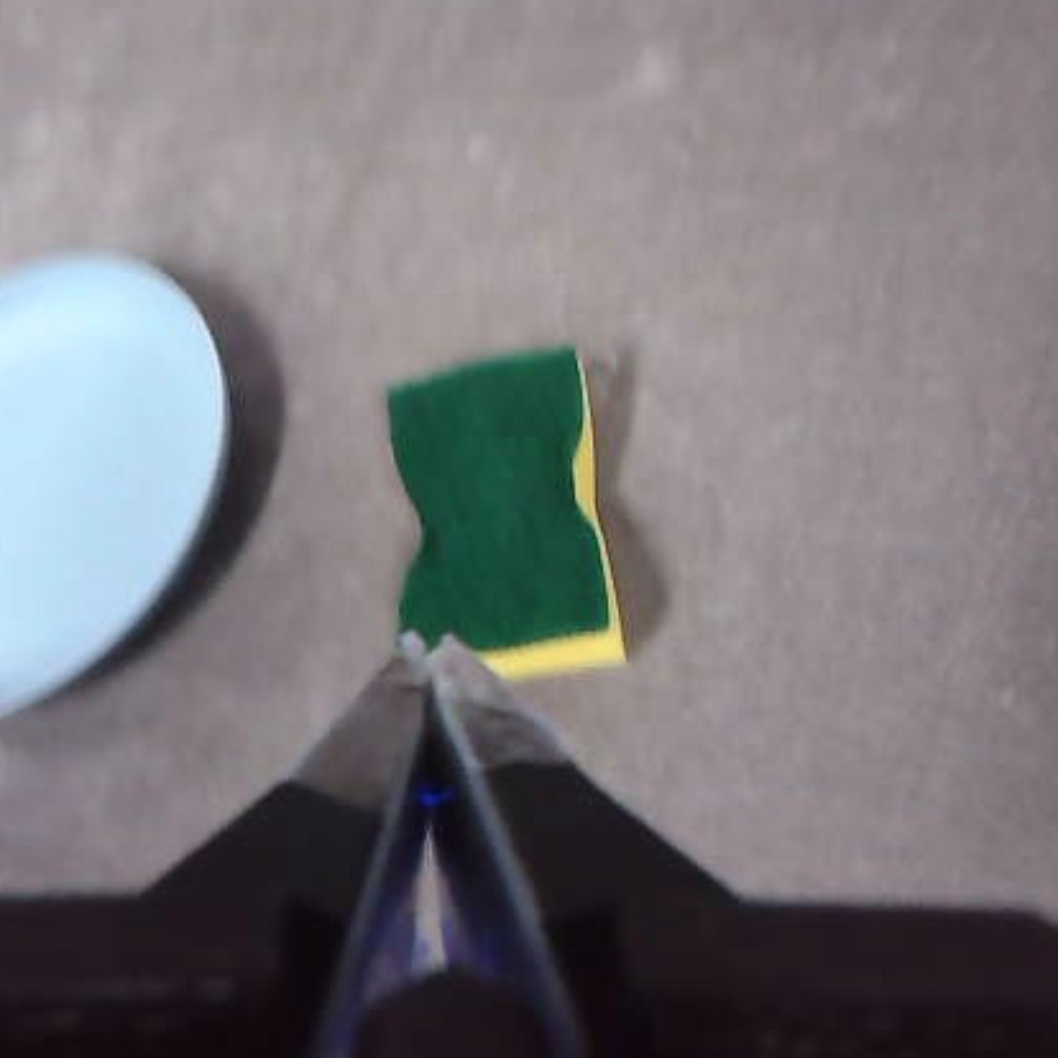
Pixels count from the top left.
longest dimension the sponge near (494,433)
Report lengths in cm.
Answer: 10 cm
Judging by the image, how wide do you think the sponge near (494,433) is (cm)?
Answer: 5 cm
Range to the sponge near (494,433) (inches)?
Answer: 15 in
